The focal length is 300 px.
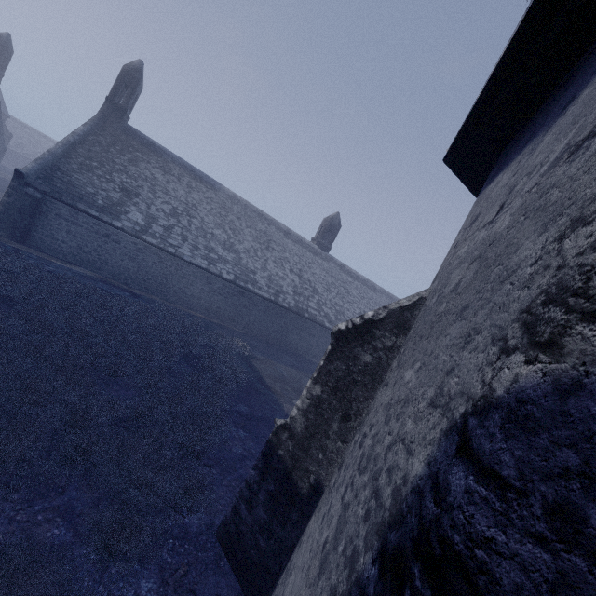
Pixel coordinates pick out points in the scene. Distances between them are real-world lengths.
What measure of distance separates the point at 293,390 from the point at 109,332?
8.27m

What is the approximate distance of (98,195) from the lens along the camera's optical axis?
1659 centimetres

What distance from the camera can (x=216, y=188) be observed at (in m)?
23.8

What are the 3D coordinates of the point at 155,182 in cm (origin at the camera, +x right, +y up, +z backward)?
(-947, 768, -1973)

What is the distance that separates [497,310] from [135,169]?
2258 centimetres

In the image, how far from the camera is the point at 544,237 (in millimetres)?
1591

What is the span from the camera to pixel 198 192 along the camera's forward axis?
72.3ft

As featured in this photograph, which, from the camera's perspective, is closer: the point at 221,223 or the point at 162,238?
the point at 162,238

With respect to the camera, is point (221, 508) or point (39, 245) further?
point (39, 245)

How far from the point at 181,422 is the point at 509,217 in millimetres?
7367

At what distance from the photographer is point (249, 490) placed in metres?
4.90

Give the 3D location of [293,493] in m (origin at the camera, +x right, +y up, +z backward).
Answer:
(-0.06, -2.87, -4.38)

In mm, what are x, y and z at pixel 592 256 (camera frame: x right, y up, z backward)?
(1113, 156, -1125)

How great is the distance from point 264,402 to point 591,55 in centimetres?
1122

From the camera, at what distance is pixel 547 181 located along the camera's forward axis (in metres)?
1.97

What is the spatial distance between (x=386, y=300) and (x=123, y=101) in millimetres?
28855

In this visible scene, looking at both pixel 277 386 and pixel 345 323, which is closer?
pixel 345 323

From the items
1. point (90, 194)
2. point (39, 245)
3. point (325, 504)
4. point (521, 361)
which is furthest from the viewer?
point (90, 194)

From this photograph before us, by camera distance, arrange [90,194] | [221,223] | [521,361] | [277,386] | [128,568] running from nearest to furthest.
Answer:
[521,361], [128,568], [277,386], [90,194], [221,223]

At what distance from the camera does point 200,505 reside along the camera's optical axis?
16.6 feet

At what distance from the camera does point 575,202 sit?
1.47 meters

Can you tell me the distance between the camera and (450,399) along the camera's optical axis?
1.70 m

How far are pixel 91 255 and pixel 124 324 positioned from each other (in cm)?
809
